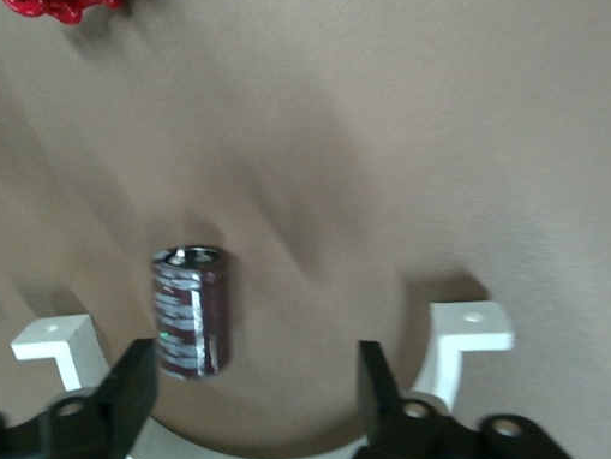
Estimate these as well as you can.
Q: Is the robot hand farther left than the bracket at 471,327?
A: Yes.
Q: Does a 0.02 meters forward stroke of the gripper leave the fingertips short of the bracket at 471,327?
A: No.
Q: I need the gripper to get away from the bracket at 471,327. In the image, should it go down or up?
A: Down.
